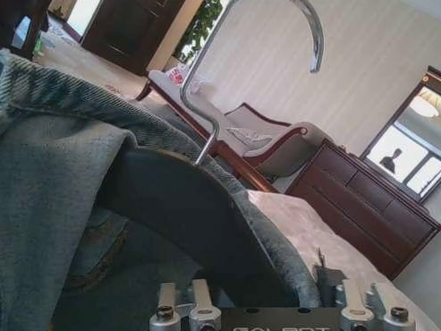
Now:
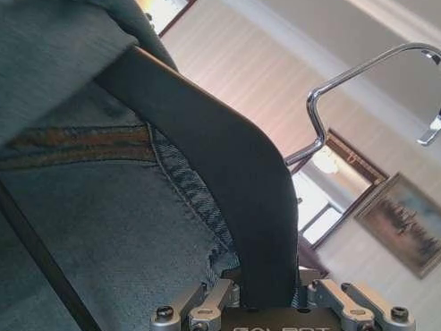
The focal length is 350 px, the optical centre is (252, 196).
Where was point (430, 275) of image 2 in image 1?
out of view
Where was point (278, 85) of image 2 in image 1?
[363, 28]
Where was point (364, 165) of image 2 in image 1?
out of view
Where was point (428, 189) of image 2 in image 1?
out of view
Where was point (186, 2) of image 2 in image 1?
out of view
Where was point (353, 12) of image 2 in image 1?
out of view
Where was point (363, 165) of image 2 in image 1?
out of view
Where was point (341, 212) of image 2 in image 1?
out of view
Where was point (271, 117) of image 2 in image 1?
[359, 65]
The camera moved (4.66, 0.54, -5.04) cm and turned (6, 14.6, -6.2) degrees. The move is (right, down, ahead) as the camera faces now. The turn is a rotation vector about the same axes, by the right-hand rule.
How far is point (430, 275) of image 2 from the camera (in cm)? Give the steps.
Same point in image 1: out of view, so can't triangulate
Depth ≈ 298.2 cm
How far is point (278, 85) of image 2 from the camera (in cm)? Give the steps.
Same point in image 1: (363, 28)
Lens distortion: small
Without the rotation = (363, 28) rotated by (-6, -14.6, 6.2) degrees = (282, 85)
Shift in x = 282 - 278 = 4 px, too small to triangulate
Depth ≈ 357.8 cm
